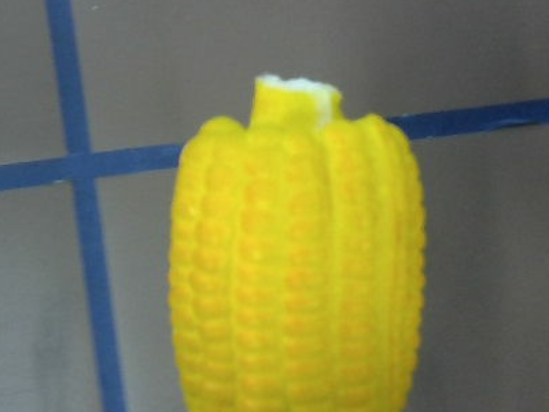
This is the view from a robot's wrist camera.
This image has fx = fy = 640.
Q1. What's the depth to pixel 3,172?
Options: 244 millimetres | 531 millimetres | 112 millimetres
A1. 244 millimetres

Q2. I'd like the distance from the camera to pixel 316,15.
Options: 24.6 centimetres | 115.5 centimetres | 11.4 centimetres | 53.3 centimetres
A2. 24.6 centimetres

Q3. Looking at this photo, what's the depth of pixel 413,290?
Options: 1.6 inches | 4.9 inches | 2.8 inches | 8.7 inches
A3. 4.9 inches

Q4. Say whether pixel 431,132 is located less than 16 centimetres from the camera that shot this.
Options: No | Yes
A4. No

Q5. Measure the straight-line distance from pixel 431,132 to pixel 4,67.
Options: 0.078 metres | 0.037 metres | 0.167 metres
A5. 0.167 metres

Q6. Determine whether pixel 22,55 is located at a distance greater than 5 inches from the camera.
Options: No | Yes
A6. Yes

